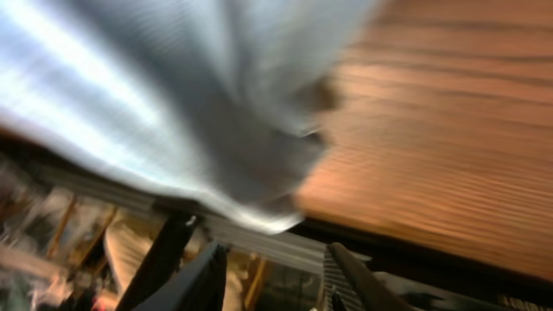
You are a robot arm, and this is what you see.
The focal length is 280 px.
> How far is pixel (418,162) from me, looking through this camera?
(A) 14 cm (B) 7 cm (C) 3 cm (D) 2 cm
A
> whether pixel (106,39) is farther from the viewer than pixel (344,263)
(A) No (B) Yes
B
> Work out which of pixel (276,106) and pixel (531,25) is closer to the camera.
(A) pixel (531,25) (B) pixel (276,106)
A
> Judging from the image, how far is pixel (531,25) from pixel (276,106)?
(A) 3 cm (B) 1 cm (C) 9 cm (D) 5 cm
C
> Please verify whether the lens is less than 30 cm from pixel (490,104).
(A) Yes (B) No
A
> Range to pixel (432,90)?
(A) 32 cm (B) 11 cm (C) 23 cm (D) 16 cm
B
